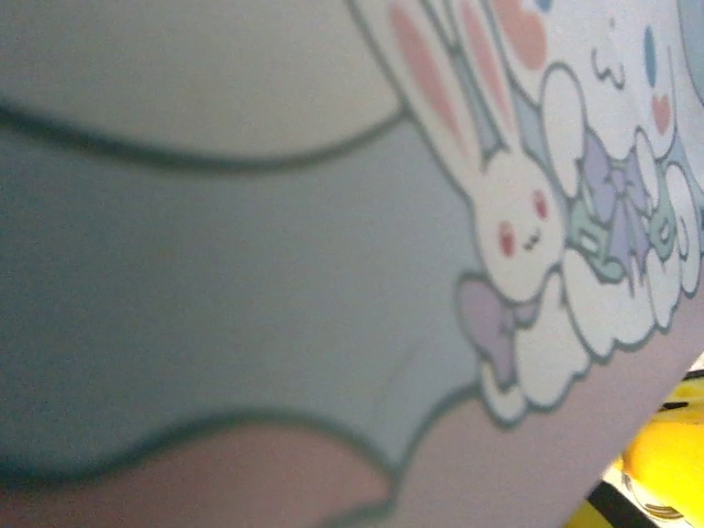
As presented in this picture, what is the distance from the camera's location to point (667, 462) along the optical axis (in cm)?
10.3

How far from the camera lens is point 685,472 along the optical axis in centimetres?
10.1
